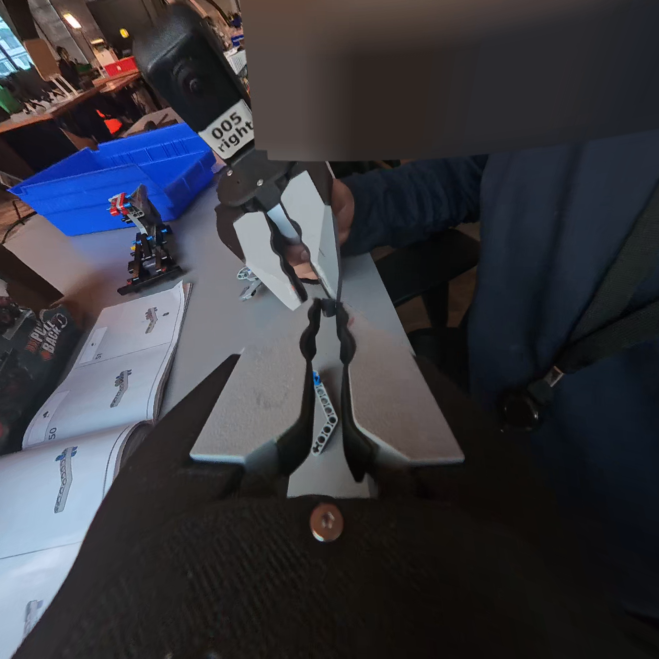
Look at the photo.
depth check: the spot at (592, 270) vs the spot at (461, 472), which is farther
the spot at (592, 270)
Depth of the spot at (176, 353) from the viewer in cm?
29.7 cm
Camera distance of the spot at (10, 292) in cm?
28.2 cm
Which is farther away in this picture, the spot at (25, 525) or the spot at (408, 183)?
the spot at (408, 183)
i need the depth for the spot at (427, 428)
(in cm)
7.1 cm
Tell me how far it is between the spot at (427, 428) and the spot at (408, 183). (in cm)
33.8 cm
